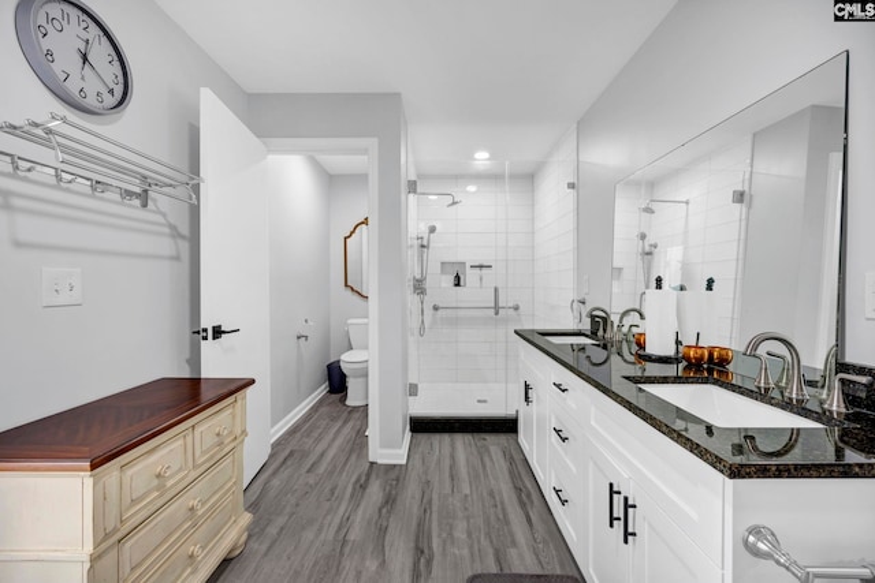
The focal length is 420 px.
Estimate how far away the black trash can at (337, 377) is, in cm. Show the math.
Opposite edges: (334, 360), (338, 394)
Real size ~ 36.7 cm
Apparent size = sqrt((338 - 334)**2 + (394 - 360)**2) = 34 px
Distance = focal length * real size / apparent size = 420 * 36.7 / 34 = 453.4 cm
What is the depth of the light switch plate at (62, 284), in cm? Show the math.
Opposite edges: (41, 287), (82, 287)
Real size ~ 14.1 cm
Apparent size = 82 - 41 = 41 px
Distance = focal length * real size / apparent size = 420 * 14.1 / 41 = 144.4 cm
